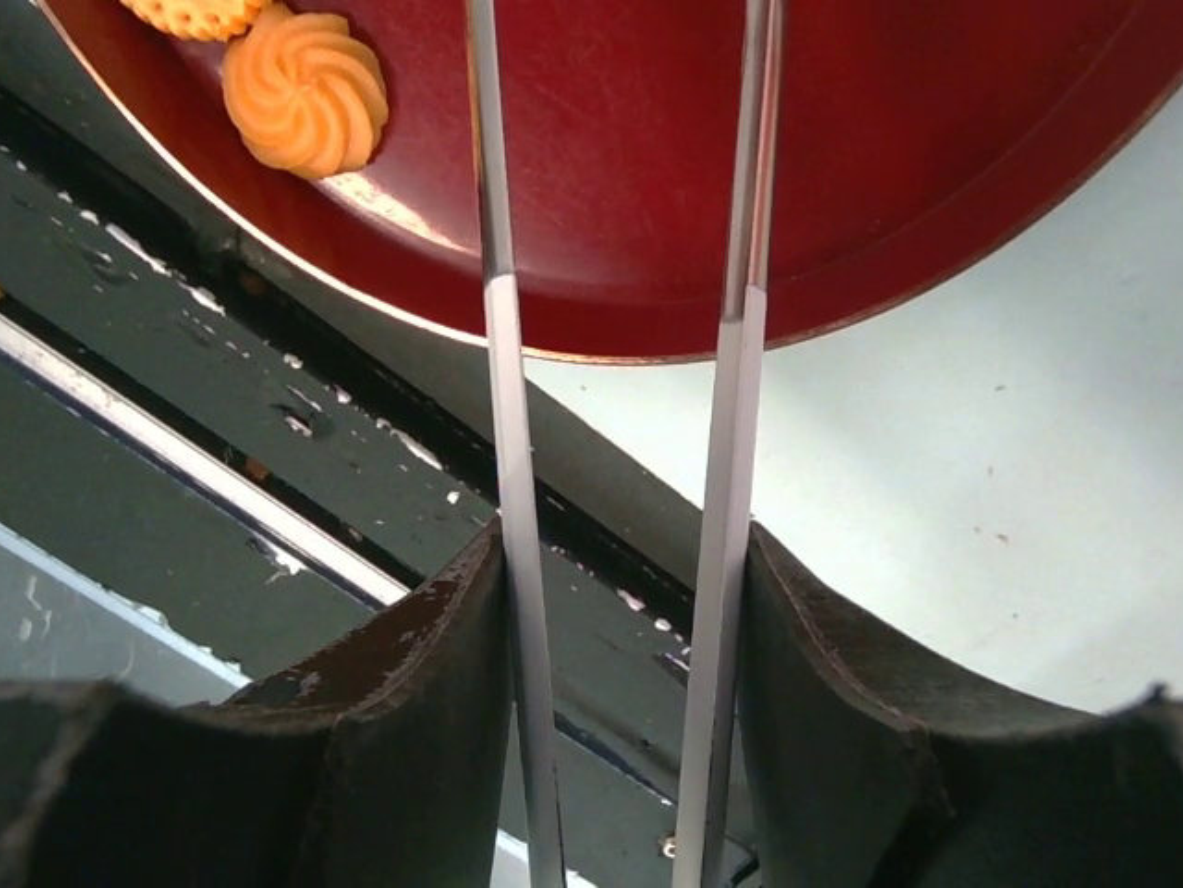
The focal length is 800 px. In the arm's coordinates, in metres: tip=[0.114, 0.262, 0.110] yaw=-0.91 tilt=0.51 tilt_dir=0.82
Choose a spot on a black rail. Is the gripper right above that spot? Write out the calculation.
Black rail: at (122, 426)
Spot straight below the gripper: (657, 375)
Offset right in the picture: about -0.172 m
Offset up in the picture: about -0.021 m
Picture right, in the arm's axes = (cos(yaw), sin(yaw)) = (cos(-0.91), sin(-0.91)) = (0.614, -0.790)
Picture up, in the arm's axes = (-sin(yaw), cos(yaw)) = (0.790, 0.614)
Move = offset right * picture right + offset up * picture up = -0.172 * (0.614, -0.790) + (-0.021) * (0.790, 0.614) = (-0.122, 0.123) m
Target = tip + move = (0.114, 0.262) + (-0.122, 0.123) = (-0.008, 0.385) m
Distance to move = sqrt((-0.122)^2 + 0.123^2) = 0.173 m
Lined up (within 0.02 m)? 0.173 >= 0.02, so no
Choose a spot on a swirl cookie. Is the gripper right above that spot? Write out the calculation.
Swirl cookie: at (305, 87)
Spot straight below the gripper: (657, 375)
Offset right in the picture: about -0.088 m
Offset up in the picture: about 0.079 m
Picture right, in the arm's axes = (cos(yaw), sin(yaw)) = (cos(-0.91), sin(-0.91)) = (0.614, -0.790)
Picture up, in the arm's axes = (-sin(yaw), cos(yaw)) = (0.790, 0.614)
Move = offset right * picture right + offset up * picture up = -0.088 * (0.614, -0.790) + 0.079 * (0.790, 0.614) = (0.008, 0.118) m
Target = tip + move = (0.114, 0.262) + (0.008, 0.118) = (0.122, 0.380) m
Distance to move = sqrt(0.008^2 + 0.118^2) = 0.118 m
Lined up (within 0.02 m)? 0.118 >= 0.02, so no
